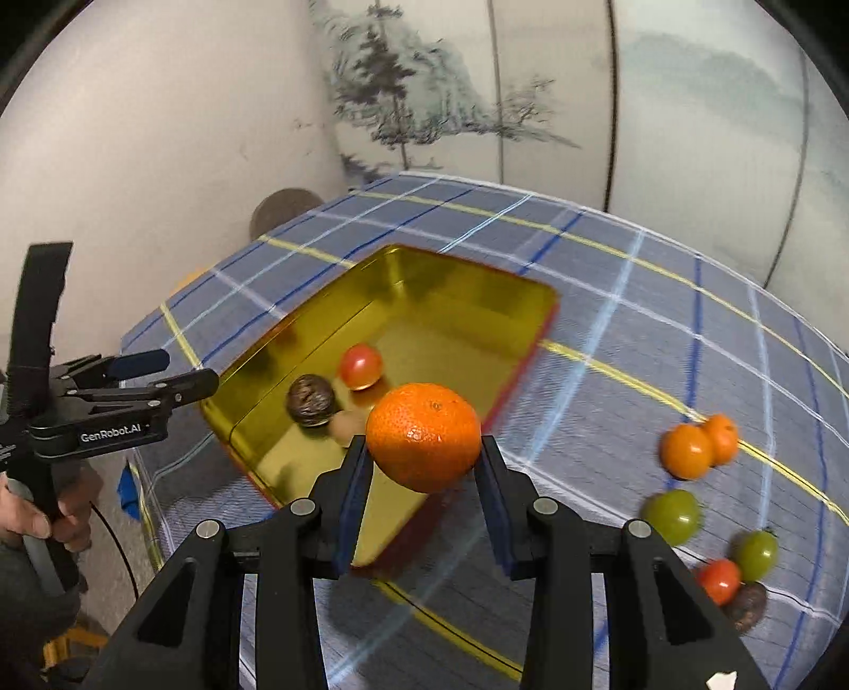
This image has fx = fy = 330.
Q1. Is the small red tomato seen at (361, 367) thinner than 0.02 m in width?
A. No
B. Yes
A1. A. No

Q2. Quick one: is the mandarin seen at (423, 432) farther from the lens than the small red tomato seen at (361, 367), or closer?
A. closer
B. farther
A2. A. closer

Q3. How should the dark wrinkled fruit seen at (311, 401) be displaced, using the camera's left/right, up/down and forward/back directions, so that it sits where the small red tomato seen at (361, 367) is?
A. left by 0.034 m, then down by 0.024 m, then forward by 0.014 m
B. right by 0.034 m, then up by 0.024 m, then forward by 0.014 m
C. right by 0.034 m, then down by 0.024 m, then forward by 0.014 m
D. left by 0.034 m, then up by 0.024 m, then forward by 0.014 m
A3. B. right by 0.034 m, then up by 0.024 m, then forward by 0.014 m

Q4. Is the mandarin seen at (423, 432) too wide for the jaws at an opening of 0.06 m?
A. Yes
B. No
A4. B. No

